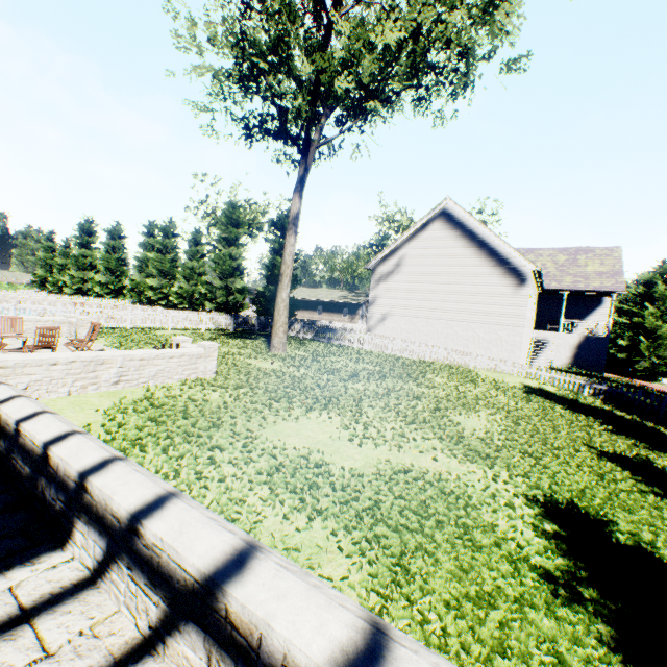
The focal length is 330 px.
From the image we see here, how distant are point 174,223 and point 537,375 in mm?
41235

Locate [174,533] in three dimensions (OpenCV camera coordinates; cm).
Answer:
(-96, 121, 202)

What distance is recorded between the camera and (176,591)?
6.47ft

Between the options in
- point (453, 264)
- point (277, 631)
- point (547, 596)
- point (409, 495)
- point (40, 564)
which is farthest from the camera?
point (453, 264)

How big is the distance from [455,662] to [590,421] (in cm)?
1152

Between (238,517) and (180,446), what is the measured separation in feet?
6.71

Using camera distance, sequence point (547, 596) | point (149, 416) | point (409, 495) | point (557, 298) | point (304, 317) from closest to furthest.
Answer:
point (547, 596) → point (409, 495) → point (149, 416) → point (557, 298) → point (304, 317)

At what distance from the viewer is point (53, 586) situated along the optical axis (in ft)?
8.09

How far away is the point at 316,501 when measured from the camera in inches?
173

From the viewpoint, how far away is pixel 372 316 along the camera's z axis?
2462cm

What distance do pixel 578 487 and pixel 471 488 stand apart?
241cm

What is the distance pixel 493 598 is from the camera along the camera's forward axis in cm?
337

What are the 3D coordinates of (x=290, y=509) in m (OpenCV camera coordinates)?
(-0.54, 2.19, 4.16)

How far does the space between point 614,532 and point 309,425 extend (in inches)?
210

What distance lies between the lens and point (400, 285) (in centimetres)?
2344

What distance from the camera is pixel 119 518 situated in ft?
7.72

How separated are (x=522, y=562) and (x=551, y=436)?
246 inches

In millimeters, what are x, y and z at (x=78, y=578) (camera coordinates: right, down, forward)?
(-1949, 1877, 2551)

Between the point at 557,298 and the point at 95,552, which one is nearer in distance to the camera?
the point at 95,552

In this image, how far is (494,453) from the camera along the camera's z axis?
704 centimetres

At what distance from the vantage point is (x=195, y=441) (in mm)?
5457

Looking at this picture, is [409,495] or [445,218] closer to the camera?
[409,495]

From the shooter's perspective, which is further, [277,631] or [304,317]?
[304,317]
